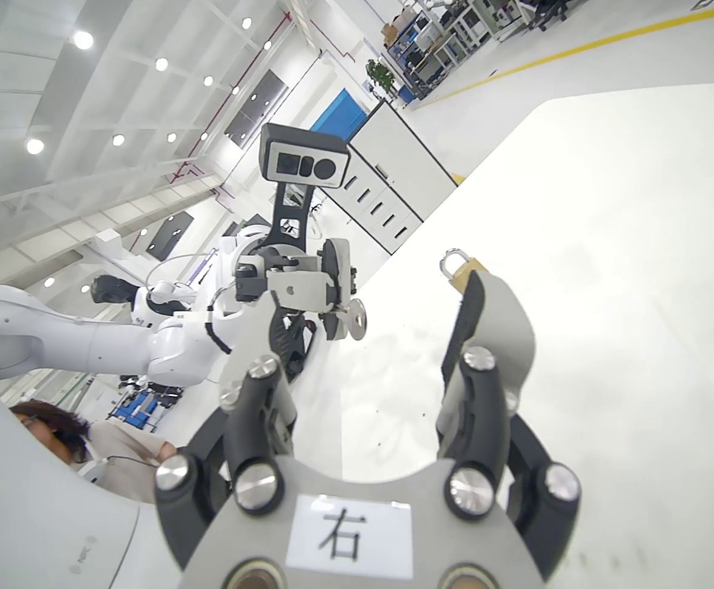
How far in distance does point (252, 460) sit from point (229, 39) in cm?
659.8

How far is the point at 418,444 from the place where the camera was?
0.961 ft

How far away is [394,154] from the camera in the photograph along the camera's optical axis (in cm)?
195.6

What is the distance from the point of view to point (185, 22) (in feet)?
11.79

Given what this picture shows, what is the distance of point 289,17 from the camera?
5.16m

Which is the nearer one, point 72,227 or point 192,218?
point 72,227

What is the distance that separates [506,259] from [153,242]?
259.09 inches

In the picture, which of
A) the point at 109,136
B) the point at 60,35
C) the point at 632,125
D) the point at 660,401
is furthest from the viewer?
the point at 109,136

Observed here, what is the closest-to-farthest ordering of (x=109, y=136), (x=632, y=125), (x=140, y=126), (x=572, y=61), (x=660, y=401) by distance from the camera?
(x=660, y=401) < (x=632, y=125) < (x=572, y=61) < (x=109, y=136) < (x=140, y=126)

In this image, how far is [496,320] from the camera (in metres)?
0.09

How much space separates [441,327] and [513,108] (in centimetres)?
295.9

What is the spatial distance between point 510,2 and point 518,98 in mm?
2281

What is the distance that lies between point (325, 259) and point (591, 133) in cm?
39.8

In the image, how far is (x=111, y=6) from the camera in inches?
102.15

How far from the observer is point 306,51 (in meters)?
5.38

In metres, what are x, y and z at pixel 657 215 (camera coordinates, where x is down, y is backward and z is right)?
(-0.067, -0.237, 0.256)

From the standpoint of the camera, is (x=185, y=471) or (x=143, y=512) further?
(x=143, y=512)

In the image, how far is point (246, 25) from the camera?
180.52 inches

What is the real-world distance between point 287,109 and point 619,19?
522.6 cm

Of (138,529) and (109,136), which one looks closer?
(138,529)

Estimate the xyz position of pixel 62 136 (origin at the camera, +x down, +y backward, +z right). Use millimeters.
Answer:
(-2009, -3229, -3731)

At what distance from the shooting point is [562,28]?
276.5cm

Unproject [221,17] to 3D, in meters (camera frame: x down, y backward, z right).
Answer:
(-4.244, -4.016, -2.063)
